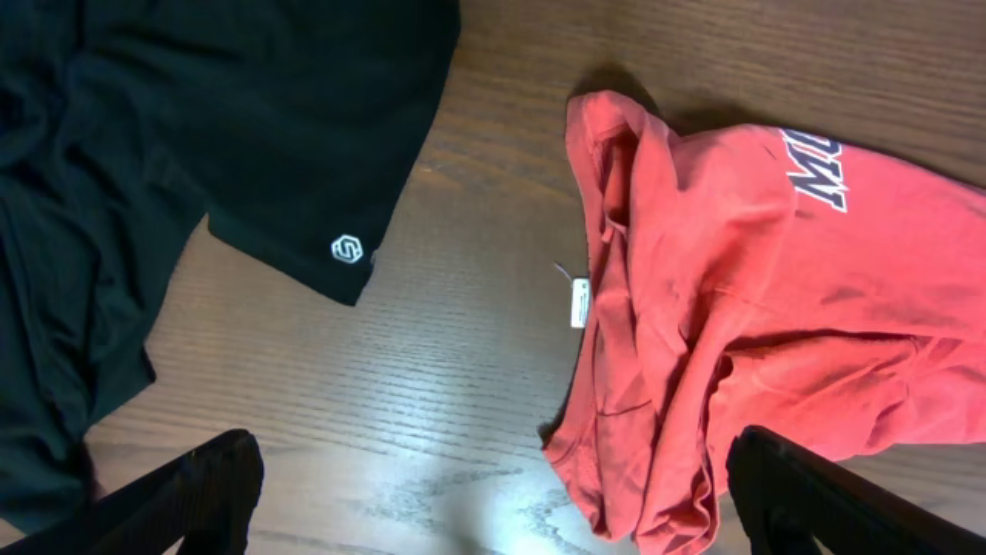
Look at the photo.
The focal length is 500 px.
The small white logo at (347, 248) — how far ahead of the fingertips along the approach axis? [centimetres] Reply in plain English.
In the pointing direction, the distance still to close between the jaws and the small white logo at (347, 248) is 21.4 centimetres.
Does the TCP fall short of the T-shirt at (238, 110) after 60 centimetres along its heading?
No.
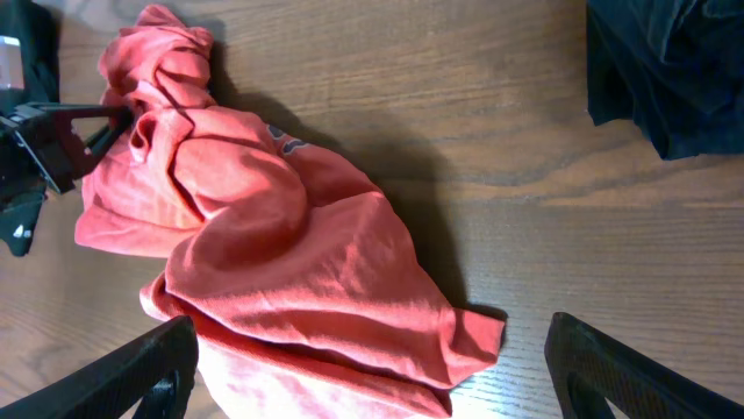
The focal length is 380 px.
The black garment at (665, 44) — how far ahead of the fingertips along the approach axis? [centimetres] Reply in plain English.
In the pointing direction, the distance still to close between the jaws and the black garment at (665, 44) is 9.6 centimetres.
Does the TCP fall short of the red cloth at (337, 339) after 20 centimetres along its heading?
No.
